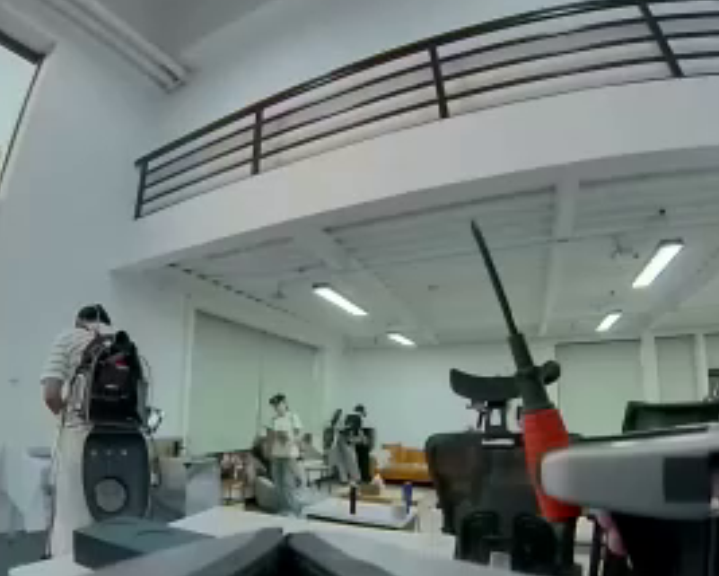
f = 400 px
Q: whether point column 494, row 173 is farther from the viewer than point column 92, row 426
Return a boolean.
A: true
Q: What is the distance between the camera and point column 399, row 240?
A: 362 cm
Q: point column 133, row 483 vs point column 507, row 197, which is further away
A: point column 507, row 197
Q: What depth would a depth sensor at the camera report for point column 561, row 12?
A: 254 cm
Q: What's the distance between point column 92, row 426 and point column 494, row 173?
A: 242 cm
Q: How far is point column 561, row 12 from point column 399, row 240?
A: 215 cm
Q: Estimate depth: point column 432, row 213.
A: 320 cm
